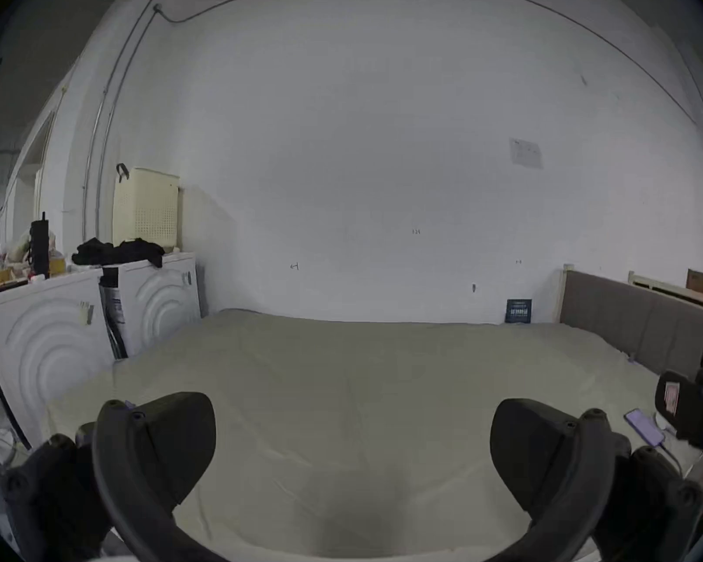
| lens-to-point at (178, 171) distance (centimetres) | 132 |
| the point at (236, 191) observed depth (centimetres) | 130 |
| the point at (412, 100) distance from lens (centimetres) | 111 |
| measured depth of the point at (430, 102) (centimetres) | 110 |
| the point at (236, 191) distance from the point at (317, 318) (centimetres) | 88 |
